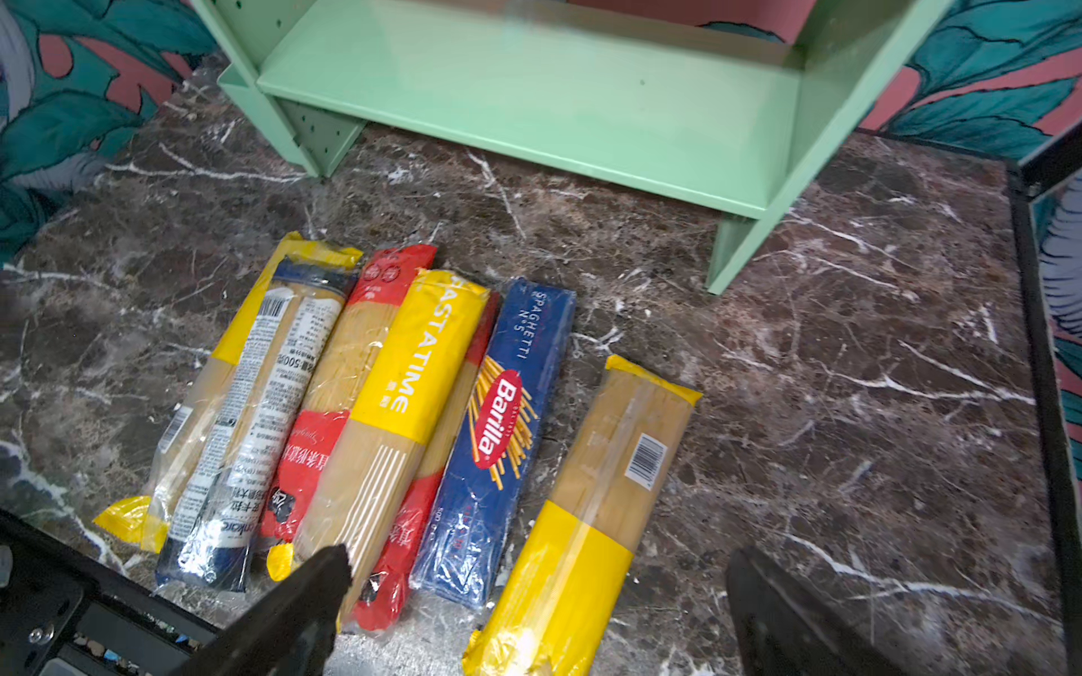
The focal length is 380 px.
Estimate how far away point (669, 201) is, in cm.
45.5
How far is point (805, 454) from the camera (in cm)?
34.5
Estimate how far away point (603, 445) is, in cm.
32.8
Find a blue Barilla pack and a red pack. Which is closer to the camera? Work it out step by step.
Blue Barilla pack: pixel (497, 440), depth ≈ 31.6 cm
Red pack: pixel (389, 275), depth ≈ 38.6 cm
Depths: 31.6 < 38.6
Closer to the camera: blue Barilla pack
